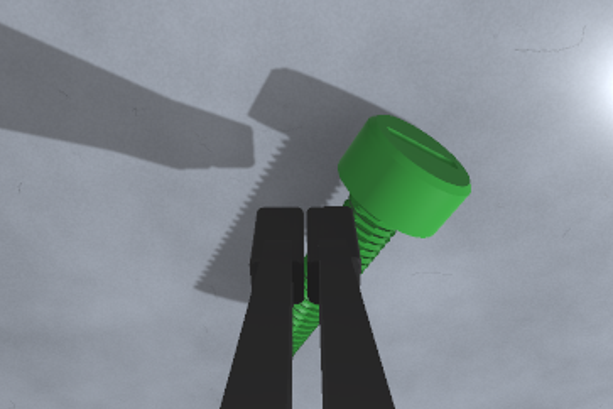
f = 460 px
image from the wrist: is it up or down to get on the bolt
Up, in the image.
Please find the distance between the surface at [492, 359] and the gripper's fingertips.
approx 0.115m
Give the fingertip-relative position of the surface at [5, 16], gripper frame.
0.069m to the left, 0.046m up and 0.022m forward.
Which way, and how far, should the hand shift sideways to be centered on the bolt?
Approximately 0.019m to the right.
